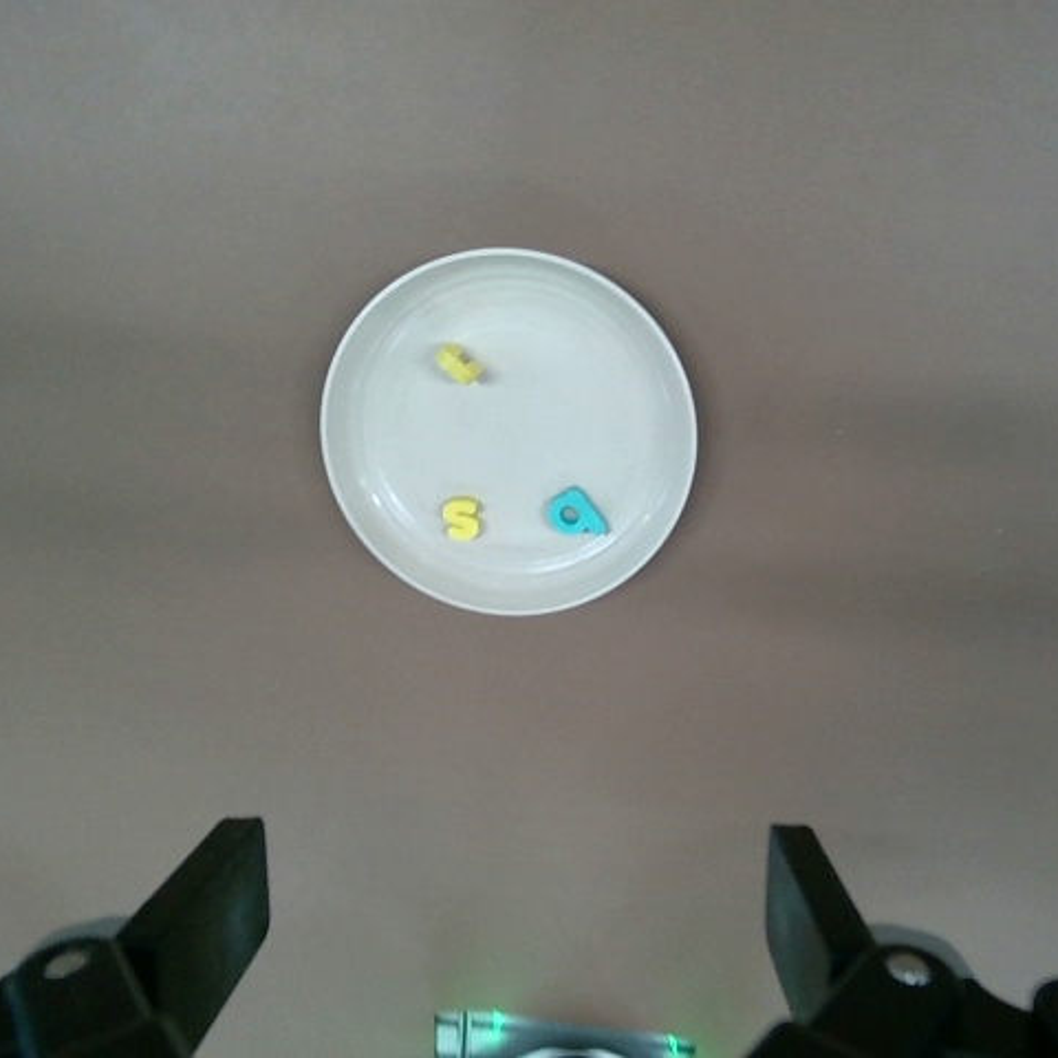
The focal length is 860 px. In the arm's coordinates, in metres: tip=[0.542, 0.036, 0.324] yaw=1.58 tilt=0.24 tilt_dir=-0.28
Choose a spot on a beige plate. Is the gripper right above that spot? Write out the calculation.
Beige plate: pixel (534, 422)
Going straight down, the gripper lands at: (595, 439)
Gap right in the image ≈ -0.033 m
Gap up in the image ≈ 0.010 m
Image right, in the arm's axes = (cos(yaw), sin(yaw)) = (cos(1.58), sin(1.58)) = (-0.009, 1.000)
Image up, in the arm's axes = (-sin(yaw), cos(yaw)) = (-1.000, -0.009)
Move = gap right * image right + gap up * image up = -0.033 * (-0.009, 1.000) + 0.010 * (-1.000, -0.009) = (-0.010, -0.033) m
Target = tip + move = (0.542, 0.036) + (-0.010, -0.033) = (0.532, 0.003) m
Distance to move = sqrt((-0.010)^2 + (-0.033)^2) = 0.034 m
Lined up (within 0.02 m)? 0.034 >= 0.02, so no
